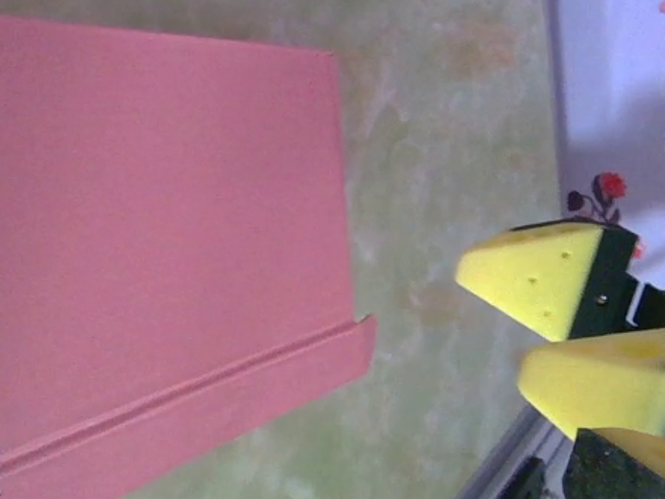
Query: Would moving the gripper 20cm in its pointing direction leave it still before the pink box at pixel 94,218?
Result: no
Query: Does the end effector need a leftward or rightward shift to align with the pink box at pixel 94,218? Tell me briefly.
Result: Left, as far as I can tell.
